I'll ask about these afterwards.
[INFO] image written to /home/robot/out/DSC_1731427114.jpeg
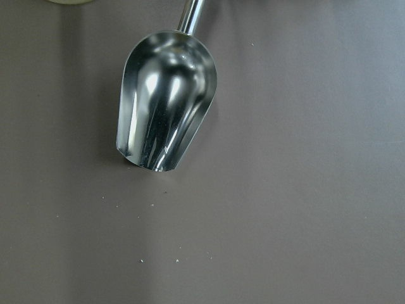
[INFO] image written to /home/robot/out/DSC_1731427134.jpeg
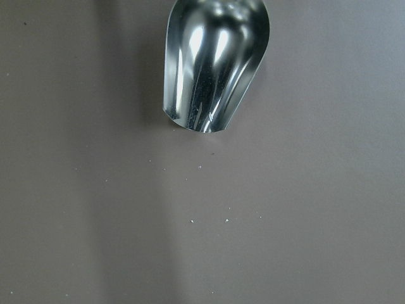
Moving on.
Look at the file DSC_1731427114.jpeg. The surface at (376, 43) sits 352 millimeters from the camera.
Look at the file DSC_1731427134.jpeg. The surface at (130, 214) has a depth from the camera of 334 millimeters.
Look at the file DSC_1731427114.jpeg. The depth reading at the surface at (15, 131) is 332 millimeters.
